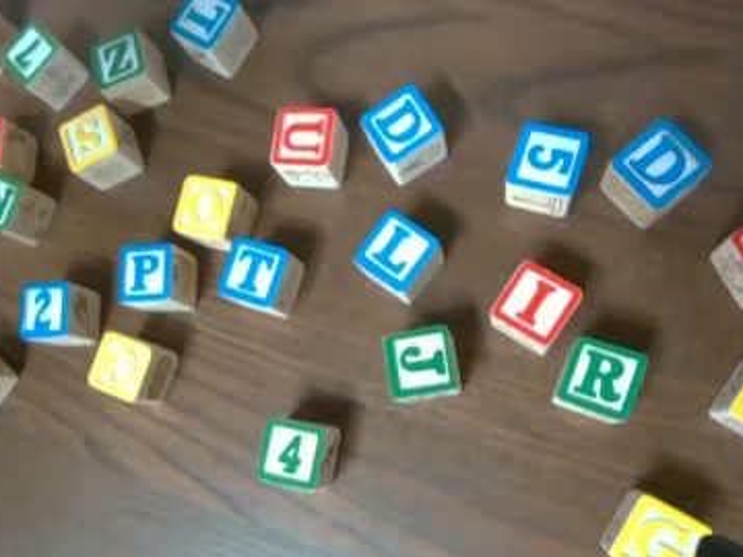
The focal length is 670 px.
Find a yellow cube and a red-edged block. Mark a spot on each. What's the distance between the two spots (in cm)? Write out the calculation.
Yellow cube: at (133, 370), depth ≈ 34.0 cm
Red-edged block: at (535, 306), depth ≈ 29.2 cm
Offset in the image plane ≈ 19.1 cm
Depth offset = 34.0 − 29.2 = 4.8 cm
Total distance = √(offset in the image plane² + depth offset²) = √(19.1² + 4.8²) = 19.7 cm
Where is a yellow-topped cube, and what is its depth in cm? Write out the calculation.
Location: (215, 207)
Edge pixels: (178, 200), (251, 224)
Apparent size = √((251 − 178)² + (224 − 200)²) = 77 px
True size ≈ 3.9 cm
Depth = focal length × true size / apparent size = 670 × 3.9 / 77 = 33.9 cm
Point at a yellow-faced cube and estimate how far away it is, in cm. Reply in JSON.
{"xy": [651, 537], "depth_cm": 27.0}
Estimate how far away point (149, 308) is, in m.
0.36
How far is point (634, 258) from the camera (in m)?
0.31
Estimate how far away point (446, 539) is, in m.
0.32
